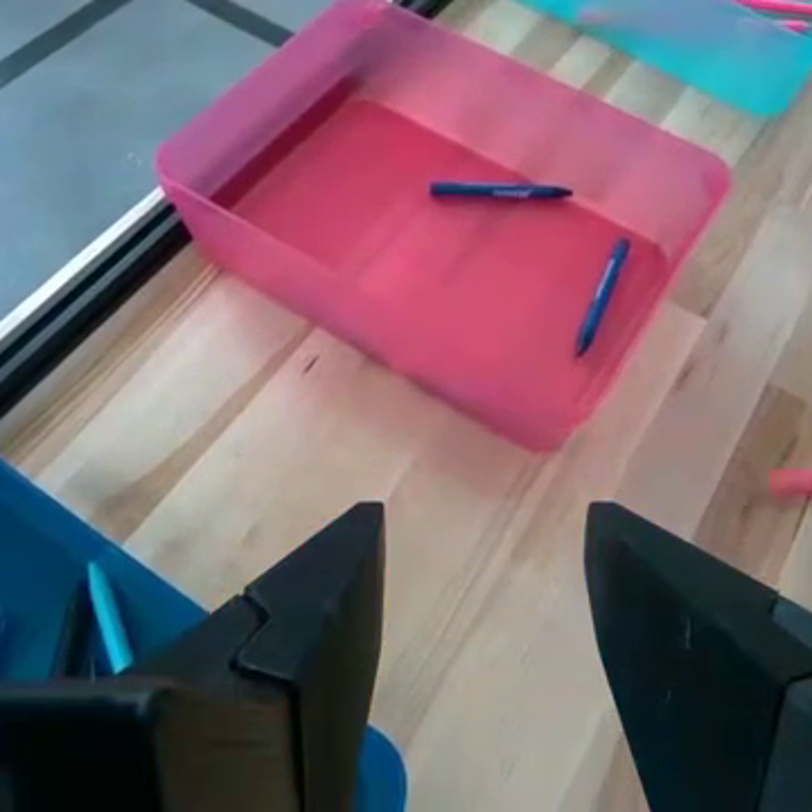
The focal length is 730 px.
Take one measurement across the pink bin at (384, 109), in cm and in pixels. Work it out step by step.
Actual size: about 26.7 cm
Edges: (244, 80), (648, 318)
Apparent size = sqrt((648 - 244)^2 + (318 - 80)^2) = 469 px
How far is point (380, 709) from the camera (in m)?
0.315
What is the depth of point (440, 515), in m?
0.360
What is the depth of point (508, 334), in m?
0.413
